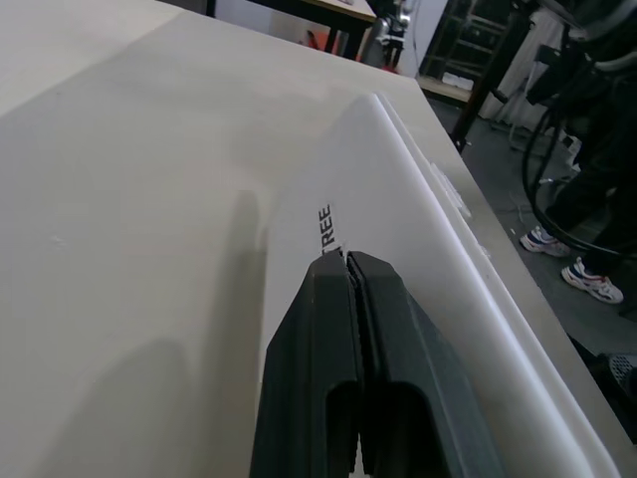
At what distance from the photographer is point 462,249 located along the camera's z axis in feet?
0.32

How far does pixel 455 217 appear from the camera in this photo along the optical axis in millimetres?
106

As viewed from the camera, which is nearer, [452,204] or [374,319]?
[374,319]

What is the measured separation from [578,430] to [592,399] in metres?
0.21

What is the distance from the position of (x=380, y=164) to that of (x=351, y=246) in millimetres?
31

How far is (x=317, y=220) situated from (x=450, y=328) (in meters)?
0.08

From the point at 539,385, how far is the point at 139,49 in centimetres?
50.8

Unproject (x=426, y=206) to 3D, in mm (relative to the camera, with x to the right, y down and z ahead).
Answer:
(30, -9, 108)

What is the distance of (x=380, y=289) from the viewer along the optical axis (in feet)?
0.24

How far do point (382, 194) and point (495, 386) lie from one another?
6.7cm

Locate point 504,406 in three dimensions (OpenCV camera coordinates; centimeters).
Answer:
(3.6, 3.2, 7.6)

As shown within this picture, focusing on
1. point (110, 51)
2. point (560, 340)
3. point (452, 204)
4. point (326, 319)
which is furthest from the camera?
point (110, 51)

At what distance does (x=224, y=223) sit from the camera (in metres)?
0.25

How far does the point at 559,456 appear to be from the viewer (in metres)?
0.07

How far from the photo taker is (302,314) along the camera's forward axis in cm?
7.0

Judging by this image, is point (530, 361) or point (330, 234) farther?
point (330, 234)

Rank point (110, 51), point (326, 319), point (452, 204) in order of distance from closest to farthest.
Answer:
1. point (326, 319)
2. point (452, 204)
3. point (110, 51)

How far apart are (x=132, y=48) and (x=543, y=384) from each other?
0.51m

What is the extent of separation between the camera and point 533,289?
0.30 meters

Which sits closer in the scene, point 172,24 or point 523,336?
point 523,336

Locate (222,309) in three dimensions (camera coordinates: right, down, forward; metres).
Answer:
(-0.048, 0.035, 0.197)

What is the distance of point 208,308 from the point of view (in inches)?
7.71

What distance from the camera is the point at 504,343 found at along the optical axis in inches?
3.17
